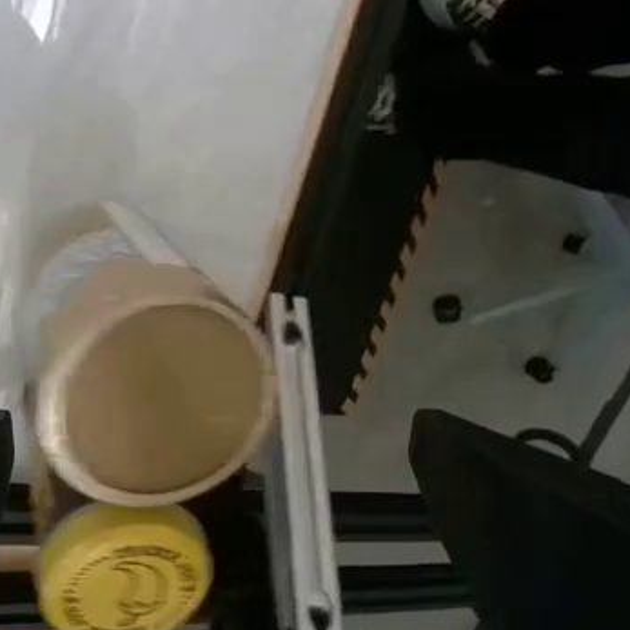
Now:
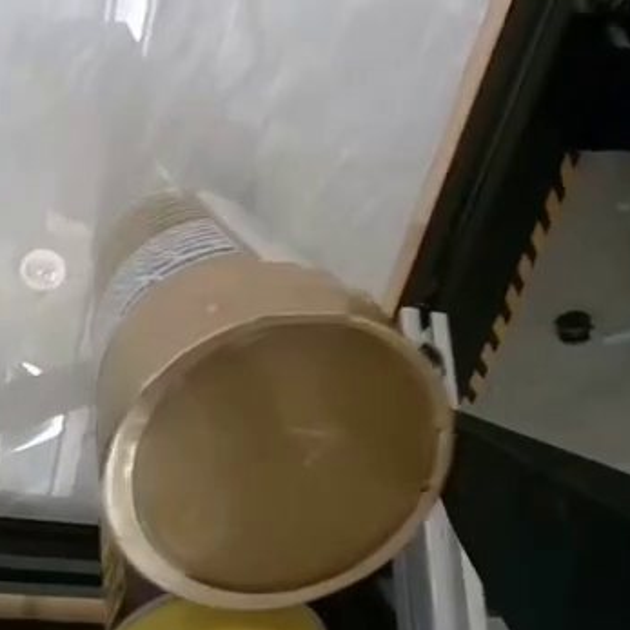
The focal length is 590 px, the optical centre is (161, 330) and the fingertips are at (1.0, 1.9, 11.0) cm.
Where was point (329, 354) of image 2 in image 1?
[189, 327]
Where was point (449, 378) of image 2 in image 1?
[306, 348]
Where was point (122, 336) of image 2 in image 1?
[51, 321]
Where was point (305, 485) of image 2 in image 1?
[180, 418]
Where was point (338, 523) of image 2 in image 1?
[203, 442]
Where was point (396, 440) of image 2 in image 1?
[238, 383]
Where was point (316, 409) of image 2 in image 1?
[183, 366]
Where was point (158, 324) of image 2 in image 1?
[76, 311]
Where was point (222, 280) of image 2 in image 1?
[122, 277]
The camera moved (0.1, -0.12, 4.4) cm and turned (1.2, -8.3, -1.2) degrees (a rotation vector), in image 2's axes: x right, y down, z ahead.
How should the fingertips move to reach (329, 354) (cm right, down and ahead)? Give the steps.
Match in image 1: (189, 327)
Lens distortion: small
Corrected for the turn = (189, 327) rotated by (-1.2, 8.3, 1.2) degrees = (276, 341)
Parallax in x = 276 - 329 = -53 px
Pixels from centre = 276 - 161 = 115 px
Depth = (focal length × move right - pixels from centre × move ahead) / parallax = (590 × 0.1 - 115 × 4.4) / (-53) = (59 - 506) / (-53) = -447 / (-53) = 8.4 cm
Right of the camera = (x - centre x) × depth / focal length = (329 - 161) × 8.4 / 590 = 2.4 cm
Down from the camera = (y - centre y) × depth / focal length = (354 - 330) × 8.4 / 590 = 0.3 cm
Offset = (right, down, depth) - fingertips = (2.4, 0.3, 8.4) - (1.0, 1.9, 11.0) = (1.4, -1.6, -2.6) cm
Would closing now pinch that exact spot? no
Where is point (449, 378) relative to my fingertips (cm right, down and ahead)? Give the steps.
Match in image 1: (306, 348)
Lens distortion: small
Corrected for the turn = (306, 348) rotated by (-1.2, 8.3, 1.2) degrees = (400, 366)
Parallax in x = 400 - 449 = -49 px
Pixels from centre = 400 - 161 = 239 px
Depth = (focal length × move right - pixels from centre × move ahead) / parallax = (590 × 0.1 - 239 × 4.4) / (-49) = (59 - 1051.6) / (-49) = -992.6 / (-49) = 20.3 cm
Right of the camera = (x - centre x) × depth / focal length = (449 - 161) × 20.3 / 590 = 9.9 cm
Down from the camera = (y - centre y) × depth / focal length = (378 - 330) × 20.3 / 590 = 1.7 cm
Offset = (right, down, depth) - fingertips = (9.9, 1.7, 20.3) - (1.0, 1.9, 11.0) = (8.9, -0.2, 9.3) cm
Would closing now pinch that exact spot? no
